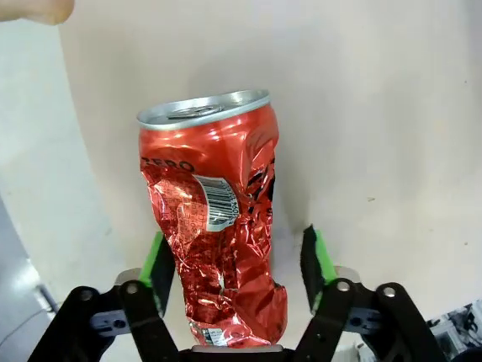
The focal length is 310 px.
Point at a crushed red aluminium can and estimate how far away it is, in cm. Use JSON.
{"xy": [211, 227], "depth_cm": 11.4}
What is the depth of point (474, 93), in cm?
12.5
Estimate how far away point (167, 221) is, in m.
0.119
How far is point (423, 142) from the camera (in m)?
0.138
